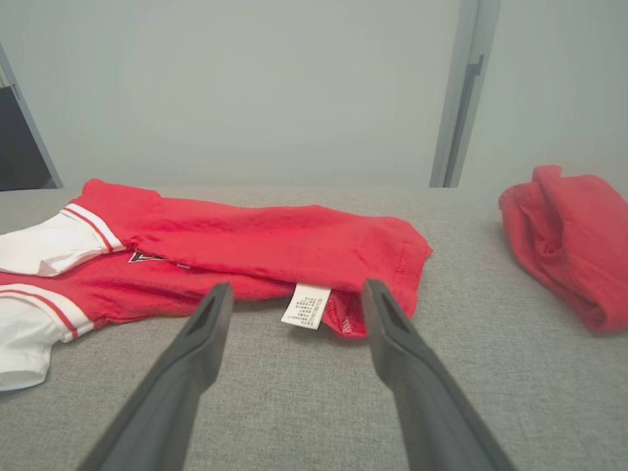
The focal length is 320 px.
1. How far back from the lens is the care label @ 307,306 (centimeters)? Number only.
20.5
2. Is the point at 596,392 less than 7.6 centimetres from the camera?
No
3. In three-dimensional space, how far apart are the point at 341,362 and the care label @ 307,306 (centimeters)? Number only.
4.0
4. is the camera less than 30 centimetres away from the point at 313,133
No
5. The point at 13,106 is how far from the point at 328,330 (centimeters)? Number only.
200.9
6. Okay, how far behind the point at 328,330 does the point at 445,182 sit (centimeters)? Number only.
53.1
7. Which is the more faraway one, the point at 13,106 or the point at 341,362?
point at 13,106
